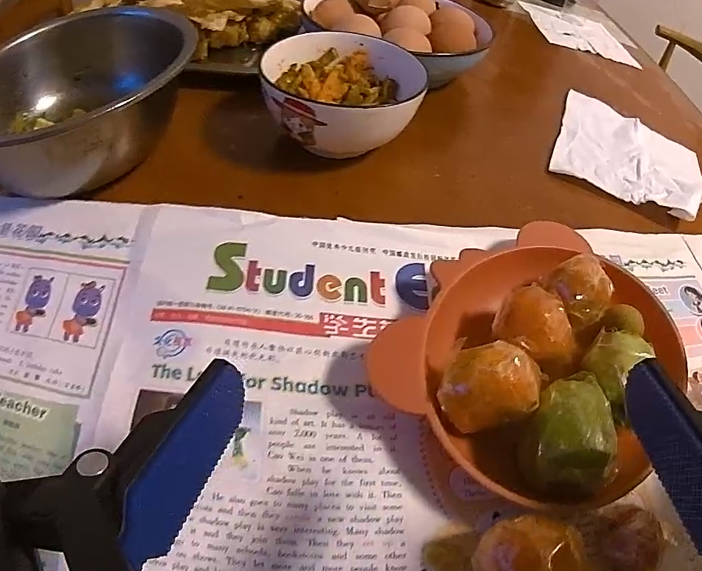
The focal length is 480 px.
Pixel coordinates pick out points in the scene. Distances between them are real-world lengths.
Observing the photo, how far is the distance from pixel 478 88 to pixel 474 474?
371 millimetres

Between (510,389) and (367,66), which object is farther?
(367,66)

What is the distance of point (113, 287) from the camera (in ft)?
0.77

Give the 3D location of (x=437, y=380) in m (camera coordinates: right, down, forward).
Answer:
(0.037, 0.042, 0.205)

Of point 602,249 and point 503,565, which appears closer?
point 503,565

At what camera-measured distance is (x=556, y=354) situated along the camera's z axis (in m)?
0.20

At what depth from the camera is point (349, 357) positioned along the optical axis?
22.5 cm

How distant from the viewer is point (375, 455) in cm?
19.5

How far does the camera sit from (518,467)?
7.12 inches

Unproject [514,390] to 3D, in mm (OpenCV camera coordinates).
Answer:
(62, 42, 175)

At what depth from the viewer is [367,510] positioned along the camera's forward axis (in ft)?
0.59

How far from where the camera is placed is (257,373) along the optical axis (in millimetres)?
215

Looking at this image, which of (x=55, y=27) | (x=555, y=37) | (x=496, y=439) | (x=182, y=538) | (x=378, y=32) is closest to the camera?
(x=182, y=538)

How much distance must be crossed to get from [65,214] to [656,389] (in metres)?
0.30

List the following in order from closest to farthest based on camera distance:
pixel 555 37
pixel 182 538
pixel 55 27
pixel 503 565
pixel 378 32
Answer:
pixel 503 565, pixel 182 538, pixel 55 27, pixel 378 32, pixel 555 37

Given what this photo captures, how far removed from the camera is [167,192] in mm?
285

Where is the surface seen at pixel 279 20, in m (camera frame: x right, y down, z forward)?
(-0.081, -0.260, 0.421)

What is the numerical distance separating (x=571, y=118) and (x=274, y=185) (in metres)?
0.29

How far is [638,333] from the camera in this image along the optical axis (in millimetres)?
217

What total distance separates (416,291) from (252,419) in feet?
0.36

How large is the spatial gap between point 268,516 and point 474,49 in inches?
14.42

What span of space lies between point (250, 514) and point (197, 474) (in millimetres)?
96

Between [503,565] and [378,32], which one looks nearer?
[503,565]
